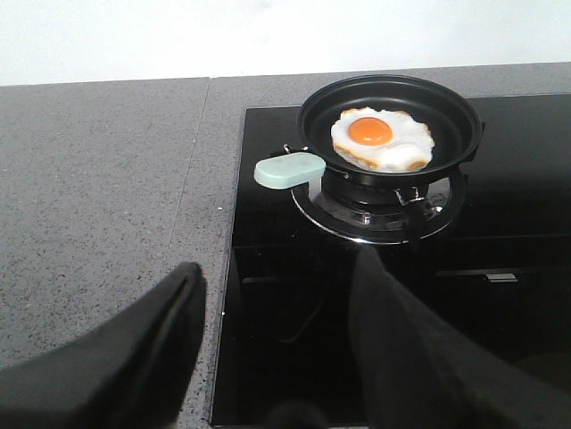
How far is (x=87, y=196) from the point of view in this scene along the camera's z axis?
1.555 ft

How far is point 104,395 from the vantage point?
6.5 cm

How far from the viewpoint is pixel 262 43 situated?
63.4 centimetres

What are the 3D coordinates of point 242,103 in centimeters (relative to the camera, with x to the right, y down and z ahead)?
(-6.1, -12.6, 60.5)

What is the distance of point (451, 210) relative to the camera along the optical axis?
418 millimetres

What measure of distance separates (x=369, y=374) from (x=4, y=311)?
0.371 m

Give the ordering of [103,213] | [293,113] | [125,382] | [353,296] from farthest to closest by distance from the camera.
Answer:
[293,113] → [103,213] → [353,296] → [125,382]

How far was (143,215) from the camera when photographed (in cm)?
44.8

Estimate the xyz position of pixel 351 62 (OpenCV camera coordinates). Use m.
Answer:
(0.098, -0.198, 0.655)

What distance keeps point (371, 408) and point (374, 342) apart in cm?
1.5

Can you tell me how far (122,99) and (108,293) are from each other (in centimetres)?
33.9

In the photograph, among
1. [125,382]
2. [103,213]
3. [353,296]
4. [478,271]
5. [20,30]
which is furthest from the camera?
[20,30]

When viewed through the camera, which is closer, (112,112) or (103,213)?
(103,213)

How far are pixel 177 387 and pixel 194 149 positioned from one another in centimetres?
45.2

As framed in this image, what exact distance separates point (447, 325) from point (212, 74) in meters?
0.629

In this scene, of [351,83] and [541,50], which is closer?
[351,83]

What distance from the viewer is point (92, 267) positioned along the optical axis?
40.1 centimetres

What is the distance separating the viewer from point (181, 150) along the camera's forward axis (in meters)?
0.529

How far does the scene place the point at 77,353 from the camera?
0.073 metres

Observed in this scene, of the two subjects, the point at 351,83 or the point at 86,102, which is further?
the point at 86,102

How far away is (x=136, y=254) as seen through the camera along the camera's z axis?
41.0 centimetres

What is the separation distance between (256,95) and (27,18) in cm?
32.8

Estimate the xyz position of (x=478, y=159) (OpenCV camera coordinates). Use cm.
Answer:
(21.2, -3.9, 48.6)
